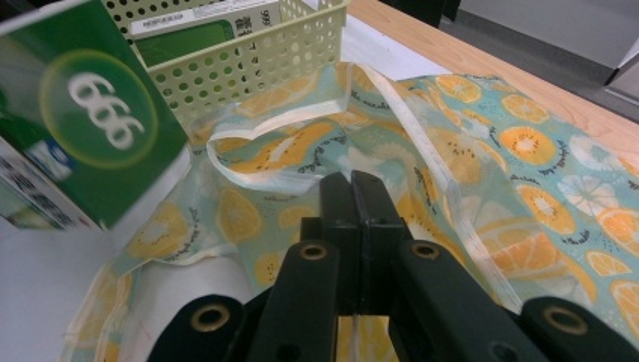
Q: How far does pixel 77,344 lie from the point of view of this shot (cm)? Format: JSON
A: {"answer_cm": 21.8}
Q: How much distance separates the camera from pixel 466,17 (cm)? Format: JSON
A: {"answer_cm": 170.8}
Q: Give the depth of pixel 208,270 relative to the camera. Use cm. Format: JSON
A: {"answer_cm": 24.7}
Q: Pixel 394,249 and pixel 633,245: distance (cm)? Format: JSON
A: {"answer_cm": 26.8}
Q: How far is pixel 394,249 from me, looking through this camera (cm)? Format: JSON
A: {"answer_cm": 7.8}
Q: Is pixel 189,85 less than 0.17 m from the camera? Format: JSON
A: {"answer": false}
